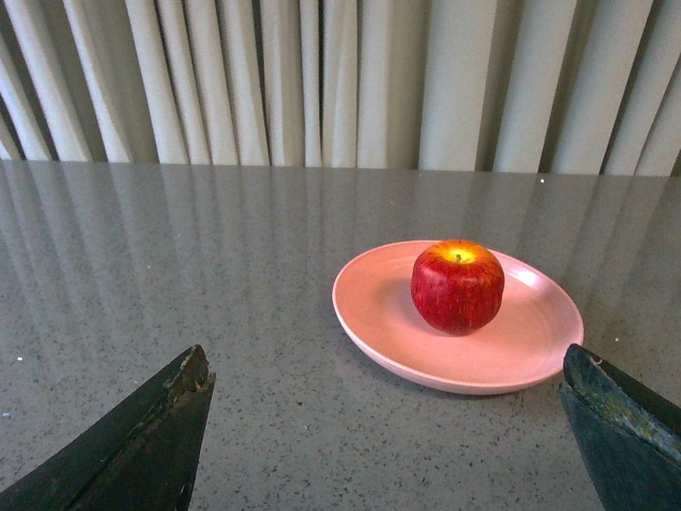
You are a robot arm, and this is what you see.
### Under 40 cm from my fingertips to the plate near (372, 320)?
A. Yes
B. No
A. Yes

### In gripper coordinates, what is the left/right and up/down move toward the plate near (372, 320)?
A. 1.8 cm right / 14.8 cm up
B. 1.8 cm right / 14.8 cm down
B. 1.8 cm right / 14.8 cm down

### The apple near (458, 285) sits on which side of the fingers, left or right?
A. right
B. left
A. right

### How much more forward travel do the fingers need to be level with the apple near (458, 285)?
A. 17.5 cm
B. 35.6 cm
A. 17.5 cm

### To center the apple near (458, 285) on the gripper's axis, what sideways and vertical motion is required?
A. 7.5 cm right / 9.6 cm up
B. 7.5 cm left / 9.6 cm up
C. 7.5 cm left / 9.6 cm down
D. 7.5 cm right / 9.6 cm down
D. 7.5 cm right / 9.6 cm down

